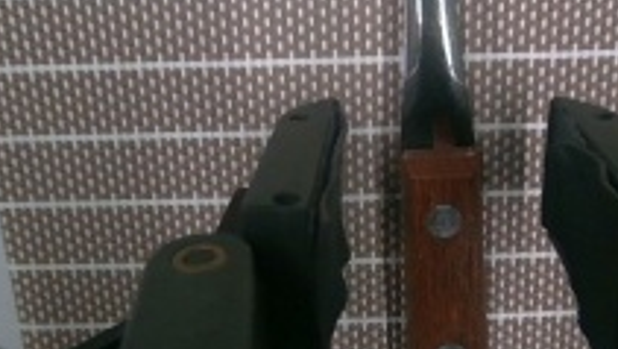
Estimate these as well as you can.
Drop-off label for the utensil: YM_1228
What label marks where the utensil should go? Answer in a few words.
Label YM_1228

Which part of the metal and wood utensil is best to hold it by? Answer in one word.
Handle

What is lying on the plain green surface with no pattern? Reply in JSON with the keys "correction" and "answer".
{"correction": "The surface is not plain green; it has a brown and white woven pattern with white lines.", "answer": "A utensil with a metal end and a riveted wooden part"}

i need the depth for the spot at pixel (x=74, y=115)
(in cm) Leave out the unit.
11.8

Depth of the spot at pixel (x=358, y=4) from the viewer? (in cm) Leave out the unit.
10.6

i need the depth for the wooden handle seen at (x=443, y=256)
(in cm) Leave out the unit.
10.8

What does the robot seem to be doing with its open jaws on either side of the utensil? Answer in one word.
Grasping

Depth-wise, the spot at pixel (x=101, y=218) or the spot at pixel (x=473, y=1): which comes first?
spot at pixel (x=473, y=1)

